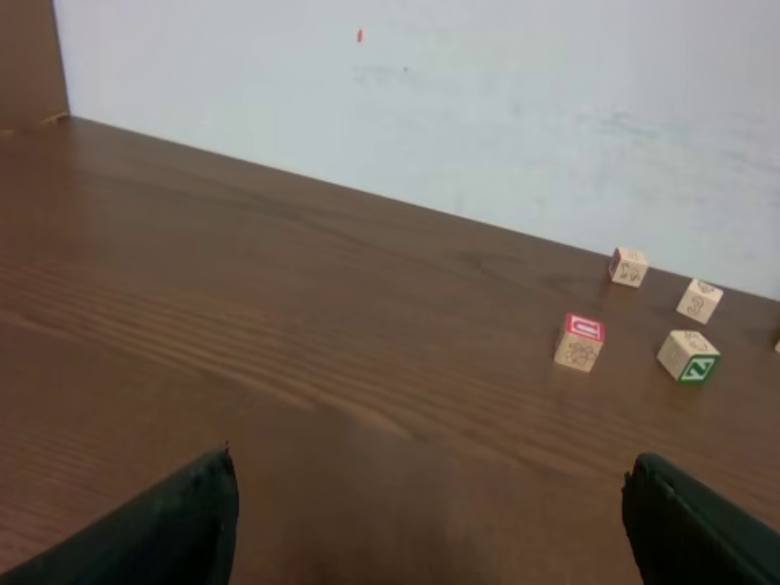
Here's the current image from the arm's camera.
Input: Left/right offset of the whitish block at pixel <582, 338> with respect to the end effector? A rough figure will do.
Output: From here, 0.11 m to the right.
Input: Gripper needs to go left or right to reach the cube at pixel <686, 356>?
Output: Going by the photo, right.
Input: Robot, how far forward along the approach axis is the whitish block at pixel <582, 338> from your fingertips? A rough figure will do.
Output: That'd be 0.28 m.
Input: What advance is still needed to bring the fingertips level with the cube at pixel <686, 356>? A rough figure will do.
Output: The cube at pixel <686, 356>: 0.28 m.
